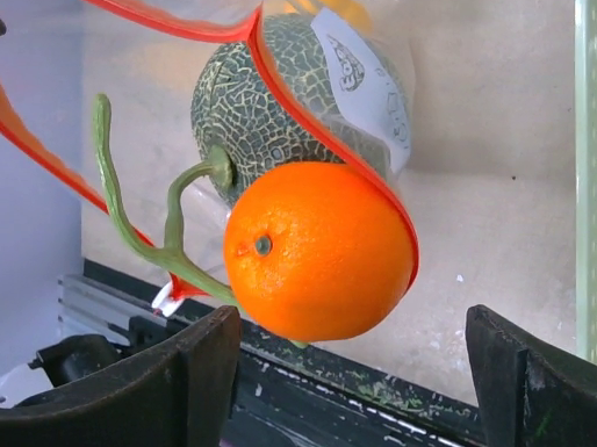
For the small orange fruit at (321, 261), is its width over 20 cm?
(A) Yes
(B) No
B
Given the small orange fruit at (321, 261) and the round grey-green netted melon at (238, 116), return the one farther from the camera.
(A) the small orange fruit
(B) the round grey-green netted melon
B
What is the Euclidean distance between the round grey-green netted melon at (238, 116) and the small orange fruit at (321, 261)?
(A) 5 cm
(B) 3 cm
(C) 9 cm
C
